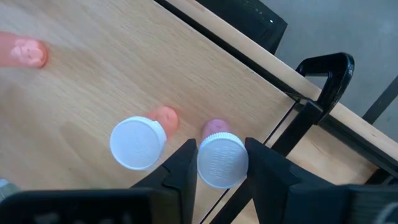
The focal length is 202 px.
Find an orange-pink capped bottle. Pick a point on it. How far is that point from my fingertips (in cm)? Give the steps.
Where the fingertips would meet: at (222, 146), depth: about 10.9 cm
Orange-pink capped bottle: at (138, 142), depth: about 9.8 cm
Ahead = object depth - fingertip depth = 9.8 - 10.9 = -1.1 cm
Right of the fingertips: about -4.2 cm
Down from the fingertips: about -0.4 cm
Distance = sqrt(ahead^2 + right^2 + down^2) = sqrt((-1.1)^2 + (-4.2)^2 + (-0.4)^2) = 4.4 cm
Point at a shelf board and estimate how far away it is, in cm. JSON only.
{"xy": [93, 81], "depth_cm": 16.1}
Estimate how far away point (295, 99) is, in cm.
15.4
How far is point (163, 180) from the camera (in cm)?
6.2
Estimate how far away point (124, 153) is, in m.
0.100
